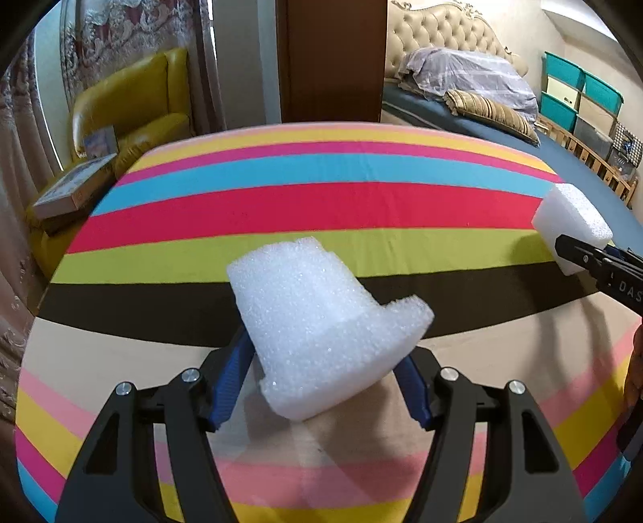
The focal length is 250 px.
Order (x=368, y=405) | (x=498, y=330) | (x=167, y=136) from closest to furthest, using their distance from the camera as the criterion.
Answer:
(x=368, y=405)
(x=498, y=330)
(x=167, y=136)

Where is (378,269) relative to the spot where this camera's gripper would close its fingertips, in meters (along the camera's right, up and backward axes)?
(0.038, 0.031, -0.028)

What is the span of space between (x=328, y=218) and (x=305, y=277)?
9.5 centimetres

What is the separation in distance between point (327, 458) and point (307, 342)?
6.2 centimetres

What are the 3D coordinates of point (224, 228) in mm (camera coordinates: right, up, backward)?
(-78, 29, -189)

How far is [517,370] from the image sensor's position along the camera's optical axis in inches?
4.16

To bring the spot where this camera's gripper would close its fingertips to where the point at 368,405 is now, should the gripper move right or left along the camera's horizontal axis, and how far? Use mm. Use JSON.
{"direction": "right", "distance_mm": 23}

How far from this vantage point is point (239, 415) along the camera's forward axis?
0.331 feet

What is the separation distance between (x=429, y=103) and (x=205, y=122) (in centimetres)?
138.7

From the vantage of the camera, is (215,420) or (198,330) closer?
(215,420)

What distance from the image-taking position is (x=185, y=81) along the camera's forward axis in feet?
3.188

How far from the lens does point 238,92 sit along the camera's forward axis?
42.81 inches

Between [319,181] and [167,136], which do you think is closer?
[319,181]

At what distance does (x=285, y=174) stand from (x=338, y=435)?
0.228 m

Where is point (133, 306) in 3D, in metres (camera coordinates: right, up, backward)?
(-0.136, -0.031, -0.140)

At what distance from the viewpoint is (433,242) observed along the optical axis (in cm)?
17.5

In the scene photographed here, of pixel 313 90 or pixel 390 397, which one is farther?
pixel 313 90

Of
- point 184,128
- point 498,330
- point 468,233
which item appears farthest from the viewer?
point 184,128

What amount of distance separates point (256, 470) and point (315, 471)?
27 mm

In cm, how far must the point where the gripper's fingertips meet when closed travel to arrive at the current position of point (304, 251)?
4.3

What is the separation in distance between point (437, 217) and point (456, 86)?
1606 millimetres

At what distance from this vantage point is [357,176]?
0.236 meters

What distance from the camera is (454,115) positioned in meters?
0.982

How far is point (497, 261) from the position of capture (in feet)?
0.530

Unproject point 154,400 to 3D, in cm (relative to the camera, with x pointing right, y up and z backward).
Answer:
(-5.6, -4.6, -6.1)

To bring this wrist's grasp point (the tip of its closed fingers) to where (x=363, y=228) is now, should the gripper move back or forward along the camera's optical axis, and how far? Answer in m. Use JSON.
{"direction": "forward", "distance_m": 0.055}

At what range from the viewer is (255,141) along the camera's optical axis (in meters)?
0.309
